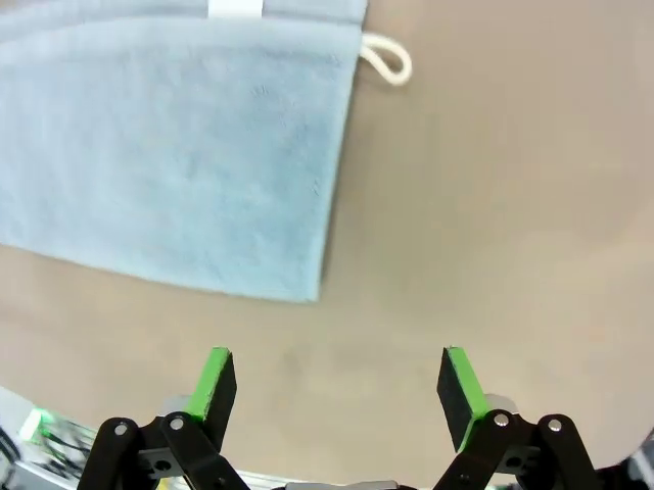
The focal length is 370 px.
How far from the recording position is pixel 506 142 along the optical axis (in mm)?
189

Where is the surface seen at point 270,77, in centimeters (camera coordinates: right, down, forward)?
(-3.1, -9.4, 18.2)

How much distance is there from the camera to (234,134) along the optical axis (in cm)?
19.6

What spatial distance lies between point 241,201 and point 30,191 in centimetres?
17.7

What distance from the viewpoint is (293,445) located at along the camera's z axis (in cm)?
29.7

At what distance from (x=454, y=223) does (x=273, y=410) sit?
0.20 m

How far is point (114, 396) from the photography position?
0.29 metres

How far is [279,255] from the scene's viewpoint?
22.4 cm

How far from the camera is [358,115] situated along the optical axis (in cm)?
18.9

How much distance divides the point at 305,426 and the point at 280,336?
3.74 inches

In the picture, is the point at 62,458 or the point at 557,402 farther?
the point at 62,458

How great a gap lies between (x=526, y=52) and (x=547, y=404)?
280 mm

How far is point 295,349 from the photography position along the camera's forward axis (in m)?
0.25

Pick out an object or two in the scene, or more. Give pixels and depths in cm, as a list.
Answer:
- towel (174,154): 20.1 cm

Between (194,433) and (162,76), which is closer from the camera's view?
(194,433)

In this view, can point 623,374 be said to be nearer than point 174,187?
No

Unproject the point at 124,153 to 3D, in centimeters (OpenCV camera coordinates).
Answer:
(-12.8, -6.1, 20.2)

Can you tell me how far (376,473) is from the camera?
310 millimetres
